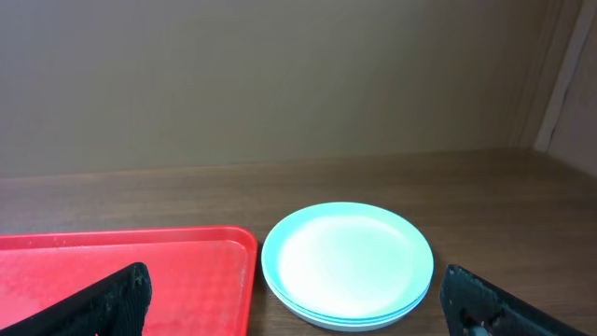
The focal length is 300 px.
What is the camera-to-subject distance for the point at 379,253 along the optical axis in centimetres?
35.4

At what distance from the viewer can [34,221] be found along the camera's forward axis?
1.510 feet

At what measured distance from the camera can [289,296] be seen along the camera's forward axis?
30.5 cm

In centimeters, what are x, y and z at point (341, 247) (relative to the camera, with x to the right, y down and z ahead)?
(5.6, 9.8, 36.7)

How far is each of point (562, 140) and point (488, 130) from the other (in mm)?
131

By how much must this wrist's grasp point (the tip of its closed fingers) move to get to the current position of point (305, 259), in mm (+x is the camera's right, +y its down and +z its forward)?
(11, 73, 257)

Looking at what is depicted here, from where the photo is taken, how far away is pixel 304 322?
285 mm

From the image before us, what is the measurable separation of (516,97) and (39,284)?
0.814m

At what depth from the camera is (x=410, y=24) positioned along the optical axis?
1.713 feet

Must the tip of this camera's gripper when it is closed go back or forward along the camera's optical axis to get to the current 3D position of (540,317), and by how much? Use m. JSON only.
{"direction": "back", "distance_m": 0.033}

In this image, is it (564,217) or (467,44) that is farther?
(467,44)

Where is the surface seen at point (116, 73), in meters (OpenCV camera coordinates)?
(-0.320, -0.167, 0.535)

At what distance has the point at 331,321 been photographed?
26.5 cm

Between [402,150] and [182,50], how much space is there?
465 millimetres

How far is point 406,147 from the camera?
0.629 meters

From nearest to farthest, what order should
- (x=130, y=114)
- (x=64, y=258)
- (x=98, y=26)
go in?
(x=64, y=258) → (x=98, y=26) → (x=130, y=114)

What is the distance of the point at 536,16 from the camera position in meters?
0.525

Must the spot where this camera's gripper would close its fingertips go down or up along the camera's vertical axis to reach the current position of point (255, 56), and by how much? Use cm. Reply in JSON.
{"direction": "up", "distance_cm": 23.0}

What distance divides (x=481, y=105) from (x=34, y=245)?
776 mm

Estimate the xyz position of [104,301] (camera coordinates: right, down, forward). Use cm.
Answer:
(-4.7, 3.3, 7.3)

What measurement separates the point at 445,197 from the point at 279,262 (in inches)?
11.47

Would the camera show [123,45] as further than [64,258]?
Yes

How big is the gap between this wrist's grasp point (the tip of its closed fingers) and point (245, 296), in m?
0.237

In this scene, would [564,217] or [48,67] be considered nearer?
[564,217]

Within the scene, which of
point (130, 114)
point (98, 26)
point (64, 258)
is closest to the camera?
point (64, 258)

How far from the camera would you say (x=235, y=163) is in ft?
2.039

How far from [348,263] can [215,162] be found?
0.378m
